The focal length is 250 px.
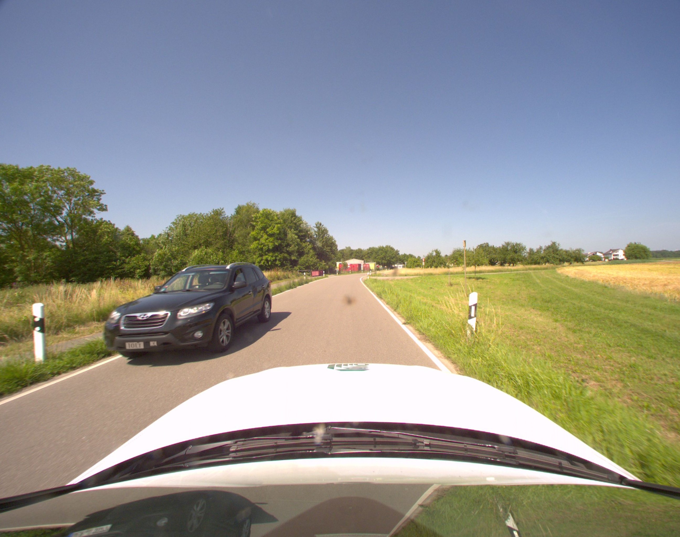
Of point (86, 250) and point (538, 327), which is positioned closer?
point (538, 327)

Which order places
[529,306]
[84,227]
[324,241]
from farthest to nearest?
[324,241] → [84,227] → [529,306]

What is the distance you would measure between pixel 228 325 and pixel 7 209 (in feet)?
145

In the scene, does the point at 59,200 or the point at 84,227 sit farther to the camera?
the point at 84,227

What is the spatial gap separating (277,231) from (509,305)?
1512 inches

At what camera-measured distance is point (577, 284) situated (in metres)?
22.3

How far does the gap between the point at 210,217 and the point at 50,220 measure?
1852 cm

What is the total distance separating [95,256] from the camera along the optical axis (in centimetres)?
3444

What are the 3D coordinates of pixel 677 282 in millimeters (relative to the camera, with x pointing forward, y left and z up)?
(15826, -20711, -913)

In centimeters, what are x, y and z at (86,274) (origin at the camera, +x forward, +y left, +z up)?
(3345, 3399, -103)

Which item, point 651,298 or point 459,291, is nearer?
point 651,298

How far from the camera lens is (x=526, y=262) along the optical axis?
78.7 m

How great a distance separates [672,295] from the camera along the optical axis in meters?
12.0

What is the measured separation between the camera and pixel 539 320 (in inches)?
362

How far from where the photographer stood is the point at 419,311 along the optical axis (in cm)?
761

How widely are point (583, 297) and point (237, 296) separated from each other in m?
17.8

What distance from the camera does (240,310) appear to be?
19.1ft

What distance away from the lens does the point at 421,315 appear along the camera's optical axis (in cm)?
705

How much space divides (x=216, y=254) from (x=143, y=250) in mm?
12144

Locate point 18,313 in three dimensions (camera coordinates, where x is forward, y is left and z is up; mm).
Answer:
(7277, 9343, -1314)

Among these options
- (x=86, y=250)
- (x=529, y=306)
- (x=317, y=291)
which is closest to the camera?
(x=529, y=306)

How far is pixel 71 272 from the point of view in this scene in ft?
124

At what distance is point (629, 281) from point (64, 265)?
61.9m
